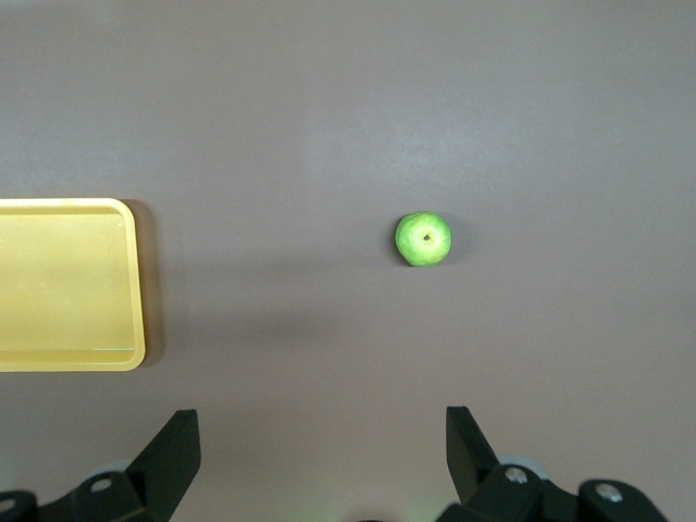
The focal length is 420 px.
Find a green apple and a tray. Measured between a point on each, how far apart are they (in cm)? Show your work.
Green apple: pixel (424, 236), depth ≈ 56.9 cm
Tray: pixel (71, 309), depth ≈ 65.6 cm
Offset in the image plane ≈ 55.0 cm
Depth offset = 65.6 - 56.9 = 8.7 cm
Total distance = √(offset in the image plane² + depth offset²) = √(55.0² + 8.7²) = 55.7 cm
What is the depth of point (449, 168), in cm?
61.5
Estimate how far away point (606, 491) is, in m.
0.095
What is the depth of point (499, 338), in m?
0.654
